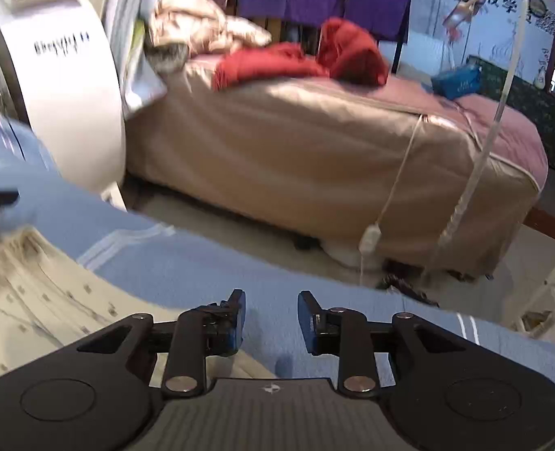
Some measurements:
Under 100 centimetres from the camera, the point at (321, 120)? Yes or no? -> yes
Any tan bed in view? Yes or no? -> yes
